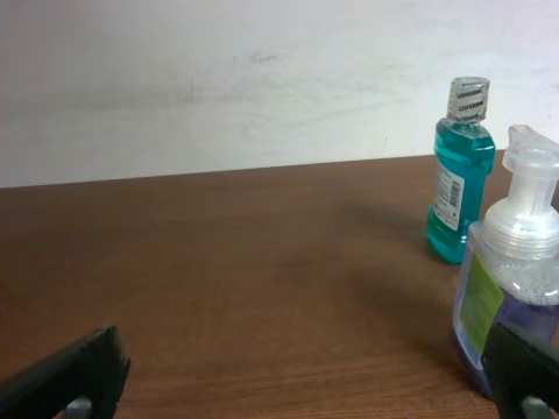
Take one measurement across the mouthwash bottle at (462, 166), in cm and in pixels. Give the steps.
Actual size: about 17.9 cm
Endpoints: (453, 263), (472, 77)
Size in the image = sqrt((472 - 453)^2 + (263 - 77)^2) = 187 px
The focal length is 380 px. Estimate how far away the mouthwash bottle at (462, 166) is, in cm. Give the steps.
Distance from the camera = focal length * actual size / size in the image = 380 * 17.9 / 187 = 36.4 cm
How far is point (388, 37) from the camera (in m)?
0.55
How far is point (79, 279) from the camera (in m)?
0.41
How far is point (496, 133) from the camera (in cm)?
62.4
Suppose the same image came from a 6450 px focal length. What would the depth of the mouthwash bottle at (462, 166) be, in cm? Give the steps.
Distance from the camera = focal length * actual size / size in the image = 6450 * 17.9 / 187 = 617.4 cm
